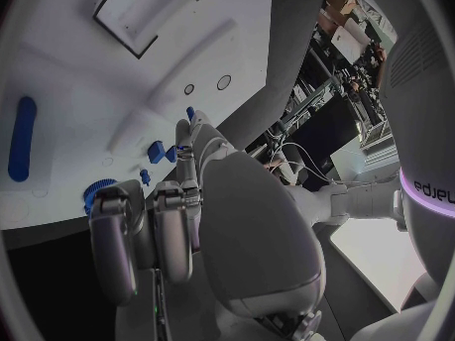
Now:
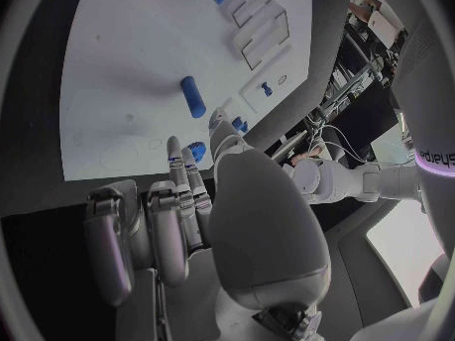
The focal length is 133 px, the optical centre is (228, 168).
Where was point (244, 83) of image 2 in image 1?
[153, 91]
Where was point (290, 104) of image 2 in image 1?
[244, 120]
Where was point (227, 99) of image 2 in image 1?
[129, 120]
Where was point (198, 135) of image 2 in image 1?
[103, 172]
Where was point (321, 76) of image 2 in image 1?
[283, 87]
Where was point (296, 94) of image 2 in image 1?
[252, 107]
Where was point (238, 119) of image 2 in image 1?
[158, 146]
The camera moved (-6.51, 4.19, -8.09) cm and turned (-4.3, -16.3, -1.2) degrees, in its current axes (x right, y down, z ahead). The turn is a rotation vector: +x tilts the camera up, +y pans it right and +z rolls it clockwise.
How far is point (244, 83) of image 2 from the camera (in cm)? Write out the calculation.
Same point in image 1: (153, 91)
Lens distortion: too large to triangulate
Estimated depth: about 20.3 cm
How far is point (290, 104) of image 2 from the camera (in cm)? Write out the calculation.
Same point in image 1: (244, 120)
Lens distortion: too large to triangulate
Estimated depth: about 39.6 cm
